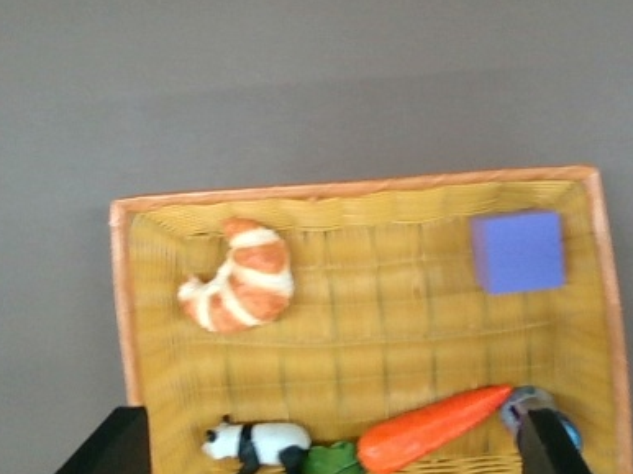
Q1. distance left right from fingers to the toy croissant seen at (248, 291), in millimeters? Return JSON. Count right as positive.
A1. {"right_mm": -94}

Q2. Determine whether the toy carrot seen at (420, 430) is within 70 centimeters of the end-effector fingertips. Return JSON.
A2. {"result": true}

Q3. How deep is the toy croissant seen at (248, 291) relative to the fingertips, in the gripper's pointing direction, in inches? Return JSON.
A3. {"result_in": 13.8}

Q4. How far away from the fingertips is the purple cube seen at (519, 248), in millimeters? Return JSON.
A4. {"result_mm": 365}

